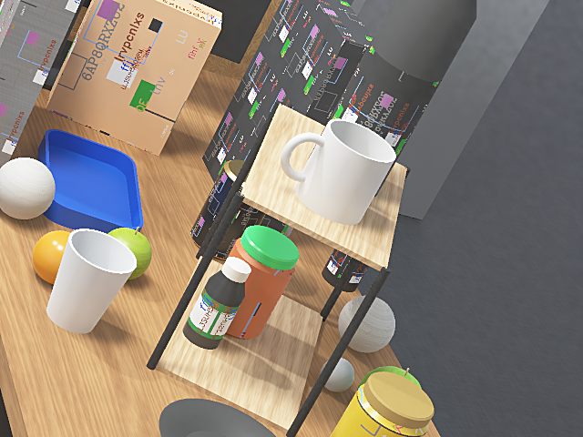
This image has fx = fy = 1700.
true width of the mug at (x=340, y=170) ... 0.4 feet.
lens-to-jar at (x=262, y=279) distance ... 6.3 feet.
distance camera to the box at (x=135, y=67) ... 7.3 feet.
